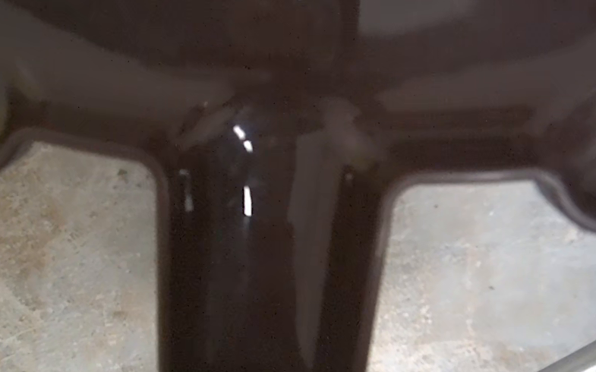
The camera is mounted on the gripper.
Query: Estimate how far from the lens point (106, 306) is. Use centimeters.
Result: ~12.9 cm
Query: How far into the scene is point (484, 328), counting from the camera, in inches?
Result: ~5.0 in
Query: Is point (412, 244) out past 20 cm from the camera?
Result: no
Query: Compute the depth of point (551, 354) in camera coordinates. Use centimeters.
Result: ~13.0 cm
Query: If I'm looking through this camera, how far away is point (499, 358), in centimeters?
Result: ~13.1 cm
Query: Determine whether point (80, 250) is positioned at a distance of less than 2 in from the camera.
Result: no
